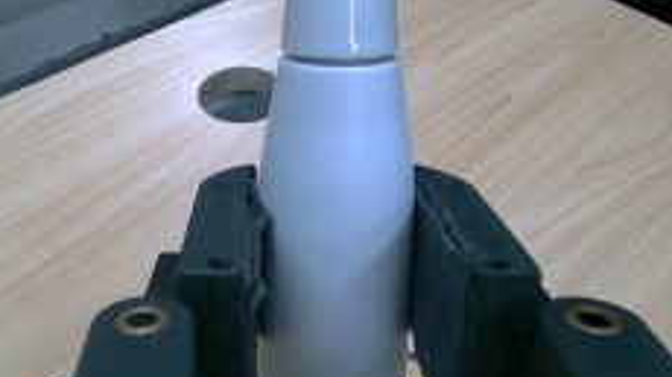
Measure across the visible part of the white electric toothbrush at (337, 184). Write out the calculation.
Real size ≈ 2.2 cm
Opposite edges: (261, 184), (413, 184)
Apparent size = 413 − 261 = 152 px
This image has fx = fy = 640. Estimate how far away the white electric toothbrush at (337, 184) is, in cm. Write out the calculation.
Distance from the camera = focal length × real size / apparent size = 640 × 2.2 / 152 = 9.3 cm
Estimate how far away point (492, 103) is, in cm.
34.6
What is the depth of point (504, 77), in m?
0.362
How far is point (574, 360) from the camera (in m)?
0.064
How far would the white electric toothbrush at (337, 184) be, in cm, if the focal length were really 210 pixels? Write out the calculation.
Distance from the camera = focal length × real size / apparent size = 210 × 2.2 / 152 = 3.0 cm
